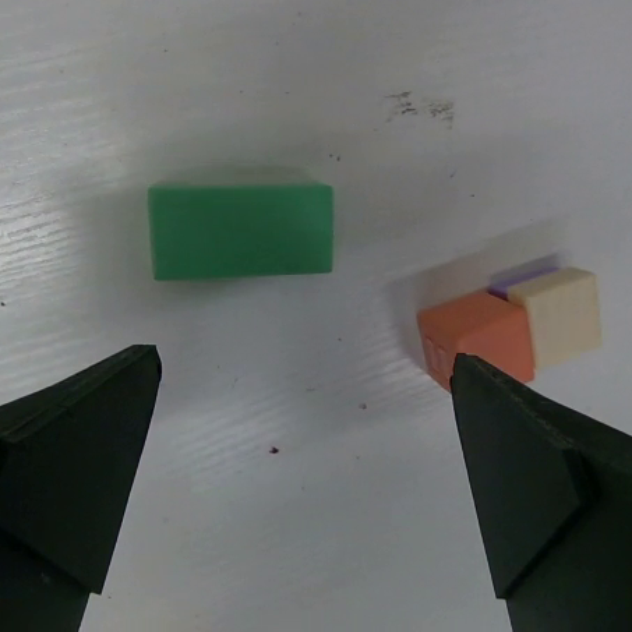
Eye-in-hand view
Would shoving the green block @ column 209, row 230 leftward bring it closer to the middle of the picture?
Options: no | yes
no
Which one, the green block @ column 209, row 230 or the orange block @ column 477, row 324, is not the rightmost of the two?
Options: the orange block | the green block
the green block
